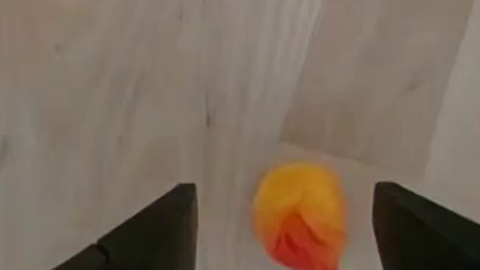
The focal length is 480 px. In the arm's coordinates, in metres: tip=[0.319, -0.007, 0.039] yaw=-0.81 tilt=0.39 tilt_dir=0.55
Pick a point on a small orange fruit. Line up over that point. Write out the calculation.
Small orange fruit: at (301, 218)
Where the gripper would land: (269, 186)
Gap right in the image ~ 0.008 m
Gap up in the image ~ -0.008 m
Image right, in the arm's axes = (cos(yaw), sin(yaw)) = (cos(-0.81), sin(-0.81)) = (0.689, -0.724)
Image up, in the arm's axes = (-sin(yaw), cos(yaw)) = (0.724, 0.689)
Move = gap right * image right + gap up * image up = 0.008 * (0.689, -0.724) + (-0.008) * (0.724, 0.689) = (0.000, -0.011) m
New position = tip + move = (0.319, -0.007) + (0.000, -0.011) = (0.319, -0.018) m
Distance to move = sqrt(0.000**2 + (-0.011)**2) = 0.011 m
Already lined up (within 0.02 m)? 0.011 < 0.02, so yes
